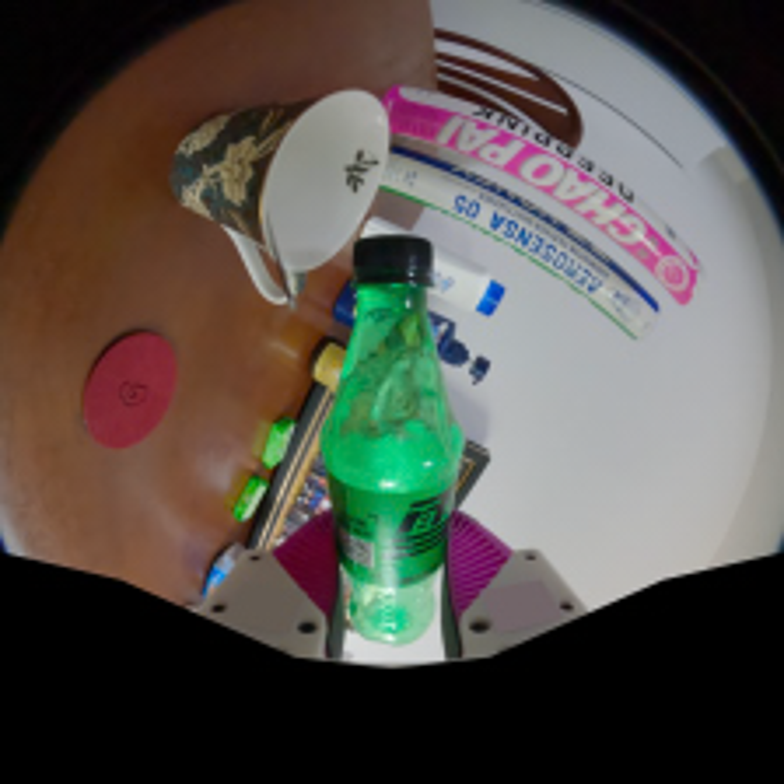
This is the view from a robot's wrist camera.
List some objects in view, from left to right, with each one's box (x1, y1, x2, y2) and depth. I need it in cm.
floral ceramic mug: [172, 91, 392, 301], 13.8 cm
white tube with blue cap: [360, 217, 504, 315], 37.1 cm

